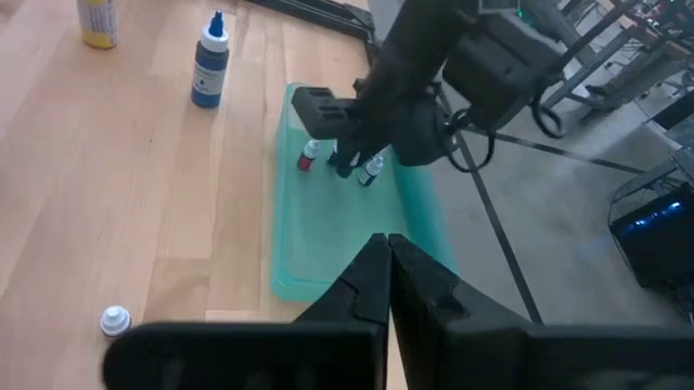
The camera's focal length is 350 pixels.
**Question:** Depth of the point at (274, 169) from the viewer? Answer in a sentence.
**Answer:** The point at (274, 169) sits about 424 millimeters away.

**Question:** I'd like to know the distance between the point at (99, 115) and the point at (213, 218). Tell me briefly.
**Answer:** Roughly 166 millimeters.

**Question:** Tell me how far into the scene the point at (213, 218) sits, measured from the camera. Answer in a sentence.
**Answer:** The point at (213, 218) sits about 356 millimeters away.

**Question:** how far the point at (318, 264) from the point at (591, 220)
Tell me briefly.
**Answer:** approx 2727 millimeters

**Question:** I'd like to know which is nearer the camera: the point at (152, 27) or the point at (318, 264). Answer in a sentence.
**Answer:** The point at (318, 264) is closer to the camera.

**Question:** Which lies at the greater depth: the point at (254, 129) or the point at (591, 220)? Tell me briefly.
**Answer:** The point at (591, 220), I'd say.

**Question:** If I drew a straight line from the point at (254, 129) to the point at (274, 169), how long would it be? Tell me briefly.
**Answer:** Around 65 millimeters.

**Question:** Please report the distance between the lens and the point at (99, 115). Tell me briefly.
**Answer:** Somewhere near 368 millimeters.

